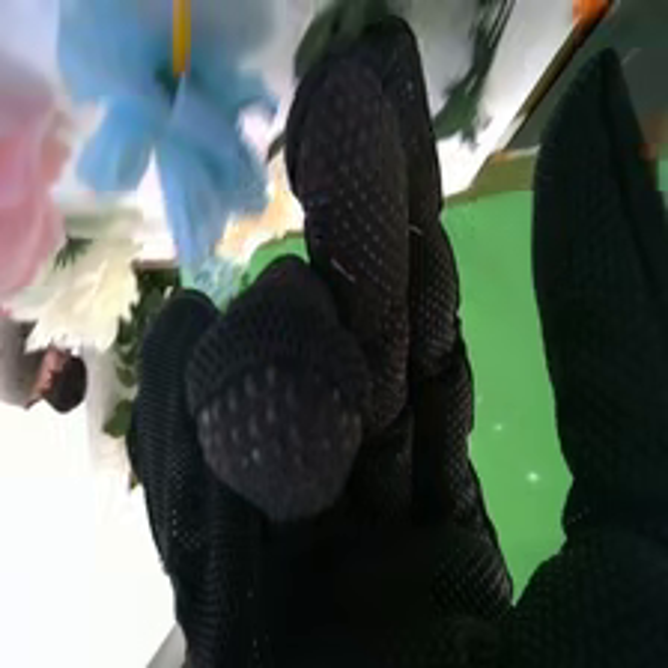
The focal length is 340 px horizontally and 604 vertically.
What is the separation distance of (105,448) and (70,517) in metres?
0.351

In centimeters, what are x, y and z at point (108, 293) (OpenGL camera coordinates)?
(-13.0, 1.2, -19.1)

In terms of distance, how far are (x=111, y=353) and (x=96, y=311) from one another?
112.81 inches

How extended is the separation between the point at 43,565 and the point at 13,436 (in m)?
0.569

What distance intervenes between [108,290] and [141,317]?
110.91 inches

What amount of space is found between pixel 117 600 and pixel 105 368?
103.6 centimetres

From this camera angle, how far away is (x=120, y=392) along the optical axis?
8.573 ft

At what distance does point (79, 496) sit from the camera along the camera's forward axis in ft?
8.140

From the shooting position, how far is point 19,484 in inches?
94.95

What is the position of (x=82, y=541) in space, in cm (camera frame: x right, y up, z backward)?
(-190.9, -88.2, -249.6)

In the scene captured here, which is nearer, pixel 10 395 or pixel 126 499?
pixel 10 395

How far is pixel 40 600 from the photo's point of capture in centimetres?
247.3

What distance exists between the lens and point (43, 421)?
2.411 m

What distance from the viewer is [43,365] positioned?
182.4cm

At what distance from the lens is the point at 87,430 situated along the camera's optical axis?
248.9 cm

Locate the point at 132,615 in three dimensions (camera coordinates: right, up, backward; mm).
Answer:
(-1650, -1289, -2691)

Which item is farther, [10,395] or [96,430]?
[96,430]

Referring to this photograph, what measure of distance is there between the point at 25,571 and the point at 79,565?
1.181ft

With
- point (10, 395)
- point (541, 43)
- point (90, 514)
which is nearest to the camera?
point (541, 43)

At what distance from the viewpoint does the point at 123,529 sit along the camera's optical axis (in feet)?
8.647

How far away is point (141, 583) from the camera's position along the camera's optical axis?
273.8 centimetres

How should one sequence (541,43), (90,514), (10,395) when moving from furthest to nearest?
(90,514) → (10,395) → (541,43)

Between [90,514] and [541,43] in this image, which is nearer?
[541,43]
